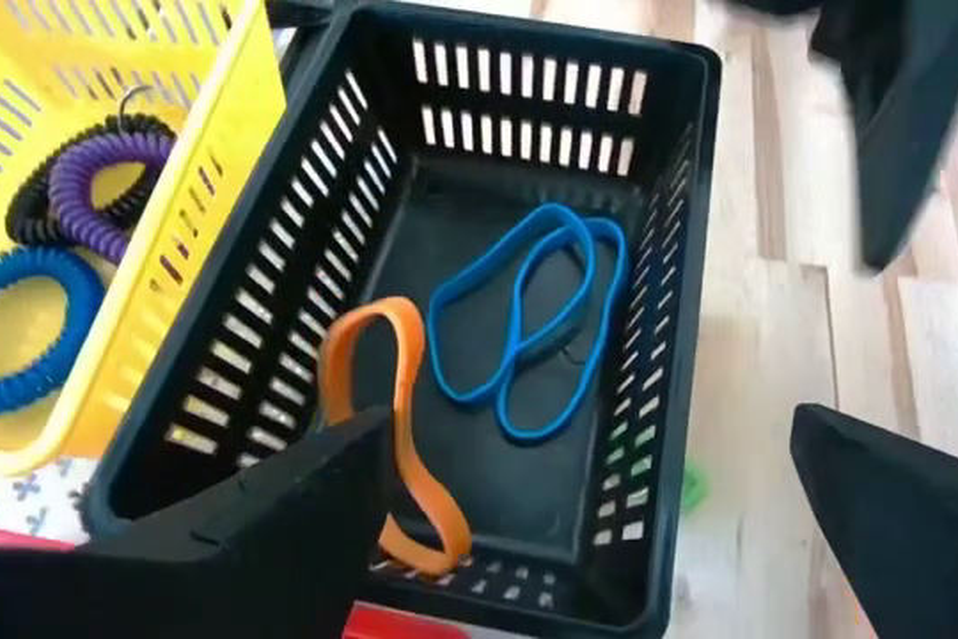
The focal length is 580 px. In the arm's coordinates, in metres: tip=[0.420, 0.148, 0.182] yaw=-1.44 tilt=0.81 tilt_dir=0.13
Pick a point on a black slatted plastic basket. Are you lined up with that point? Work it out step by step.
Black slatted plastic basket: at (469, 341)
Where the gripper would land if lowered vertically: (583, 489)
Error right in the picture: about -0.036 m
Error up in the picture: about 0.048 m
Picture right, in the arm's axes = (cos(yaw), sin(yaw)) = (cos(-1.44), sin(-1.44)) = (0.130, -0.991)
Picture up, in the arm's axes = (-sin(yaw), cos(yaw)) = (0.991, 0.130)
Move = error right * picture right + error up * picture up = -0.036 * (0.130, -0.991) + 0.048 * (0.991, 0.130) = (0.043, 0.042) m
Target = tip + move = (0.420, 0.148) + (0.043, 0.042) = (0.463, 0.190) m
Length of the move = sqrt(0.043^2 + 0.042^2) = 0.060 m
Lined up (within 0.02 m)? 0.060 >= 0.02, so no
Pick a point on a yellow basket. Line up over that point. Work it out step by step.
Yellow basket: at (176, 164)
Where the gripper would land if lowered vertically: (583, 489)
Error right in the picture: about -0.103 m
Error up in the picture: about 0.068 m
Picture right, in the arm's axes = (cos(yaw), sin(yaw)) = (cos(-1.44), sin(-1.44)) = (0.130, -0.991)
Picture up, in the arm's axes = (-sin(yaw), cos(yaw)) = (0.991, 0.130)
Move = error right * picture right + error up * picture up = -0.103 * (0.130, -0.991) + 0.068 * (0.991, 0.130) = (0.054, 0.111) m
Target = tip + move = (0.420, 0.148) + (0.054, 0.111) = (0.474, 0.259) m
Length of the move = sqrt(0.054^2 + 0.111^2) = 0.123 m
Lined up already (within 0.02 m)? 0.123 >= 0.02, so no
